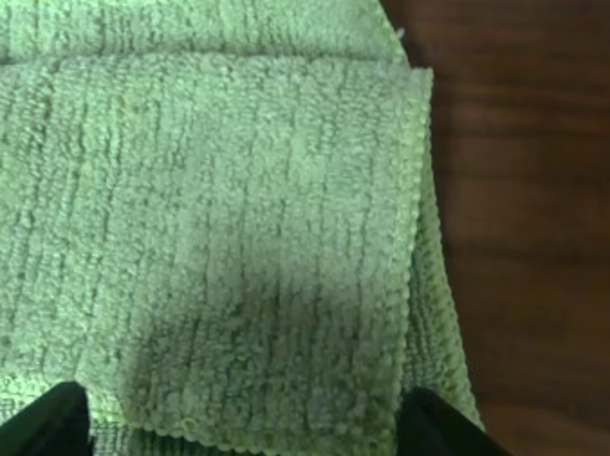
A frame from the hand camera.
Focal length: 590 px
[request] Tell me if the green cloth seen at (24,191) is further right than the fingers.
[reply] no
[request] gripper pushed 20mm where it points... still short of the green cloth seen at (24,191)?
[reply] yes
